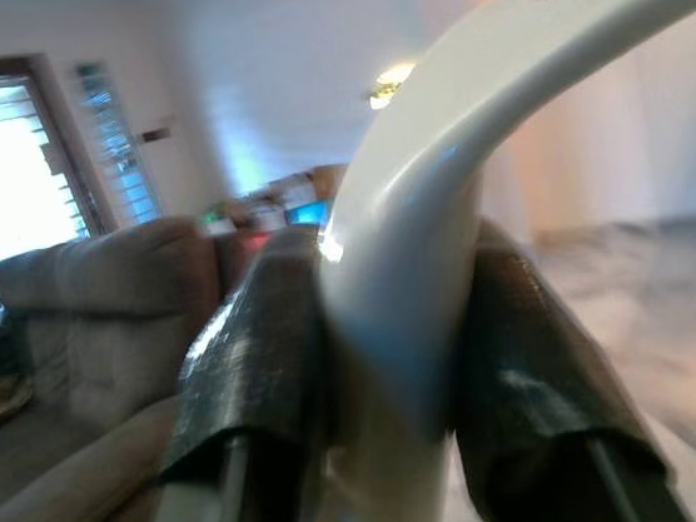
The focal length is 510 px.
- Give me the depth of point (414, 287). Reply in plain English.
- Approximately 6.1 centimeters.
- What's the camera depth reading for point (417, 369)? Reply in plain English.
- Around 6.6 centimeters.
- How far into the scene is point (477, 287), counting from the camera? Reply in plain English.
- Approximately 6.9 centimeters.
- how far away is point (328, 313) from the camera in this shot
Reply in plain English.
- Point (328, 313) sits about 6.6 centimeters away.
- If I drew a straight line from point (414, 287) to point (419, 398), how long would it be? Reply in plain English.
- Around 1.7 centimeters.
- I want to know how far point (328, 313) is from point (326, 297). Reply in plain English.
- roughly 0.2 centimeters
- Find the distance between point (455, 264) and point (477, 287). Reply in plain English.
- Around 1.0 centimeters.
- Range to point (326, 297)? Reply in plain English.
- Approximately 6.6 centimeters.
